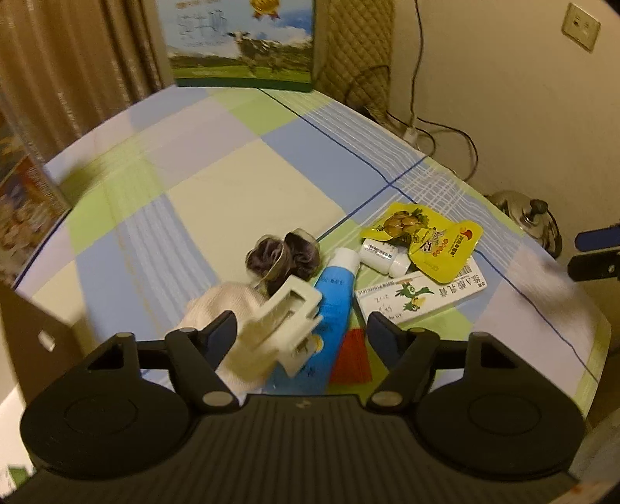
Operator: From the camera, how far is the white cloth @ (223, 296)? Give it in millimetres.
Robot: I'd say 206 millimeters.
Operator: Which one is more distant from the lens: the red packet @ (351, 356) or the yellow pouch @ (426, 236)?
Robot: The yellow pouch is deeper.
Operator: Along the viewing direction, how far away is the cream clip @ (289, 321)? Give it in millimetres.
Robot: I'd estimate 194 millimeters.
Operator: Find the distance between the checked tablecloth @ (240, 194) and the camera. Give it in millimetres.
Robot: It's about 320 millimeters away.
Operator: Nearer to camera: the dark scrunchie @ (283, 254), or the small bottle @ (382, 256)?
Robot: It looks like the dark scrunchie is nearer.
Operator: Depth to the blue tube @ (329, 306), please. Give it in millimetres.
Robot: Estimated at 227 millimeters.
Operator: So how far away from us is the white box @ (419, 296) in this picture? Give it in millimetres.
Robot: About 227 millimeters from the camera.
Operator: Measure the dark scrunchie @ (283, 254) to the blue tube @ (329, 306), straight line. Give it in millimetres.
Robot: Roughly 56 millimeters.
